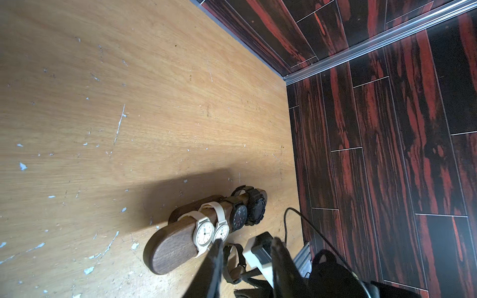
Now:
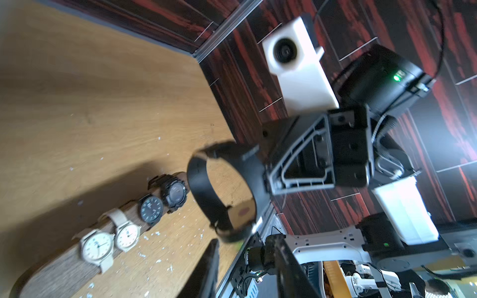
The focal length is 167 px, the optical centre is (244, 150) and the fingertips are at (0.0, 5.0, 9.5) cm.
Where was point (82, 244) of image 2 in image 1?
[197, 226]
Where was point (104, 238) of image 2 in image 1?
[209, 228]
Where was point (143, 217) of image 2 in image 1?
[233, 221]
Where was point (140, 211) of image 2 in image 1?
[233, 215]
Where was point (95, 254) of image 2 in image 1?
[201, 239]
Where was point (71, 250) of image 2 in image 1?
[189, 227]
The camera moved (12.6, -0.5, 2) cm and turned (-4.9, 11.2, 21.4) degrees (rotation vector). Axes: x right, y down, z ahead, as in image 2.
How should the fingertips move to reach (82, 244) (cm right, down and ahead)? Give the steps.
In image 1: (197, 226)
Lens distortion: small
Without the rotation = (197, 226) rotated by (4.9, -11.2, -21.4) degrees = (193, 231)
Disparity in x = 193 − 82 = 111 px
Pixels from centre = 193 − 244 = -51 px
Depth = (focal length × move right − pixels from centre × move ahead) / disparity = (167 × 12.6 − (-51) × 2) / 111 = (2104.2 − (-102)) / 111 = 2206.2 / 111 = 19.9 cm
Right of the camera ≈ -19.4 cm
Down from the camera ≈ 10.5 cm
Offset = (right, down, depth) − fingertips = (-19.4, 10.5, 19.9) − (0.0, 5.0, 9.5) = (-19.4, 5.5, 10.4) cm
Between the fingers? no
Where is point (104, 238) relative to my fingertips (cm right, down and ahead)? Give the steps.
In image 1: (209, 228)
Lens distortion: small
Without the rotation = (209, 228) rotated by (4.9, -11.2, -21.4) degrees = (205, 228)
Disparity in x = 205 − 104 = 101 px
Pixels from centre = 205 − 244 = -39 px
Depth = (focal length × move right − pixels from centre × move ahead) / disparity = (167 × 12.6 − (-39) × 2) / 101 = (2104.2 − (-78)) / 101 = 2182.2 / 101 = 21.6 cm
Right of the camera ≈ -18.1 cm
Down from the camera ≈ 10.6 cm
Offset = (right, down, depth) − fingertips = (-18.1, 10.6, 21.6) − (0.0, 5.0, 9.5) = (-18.1, 5.6, 12.1) cm
Between the fingers? no
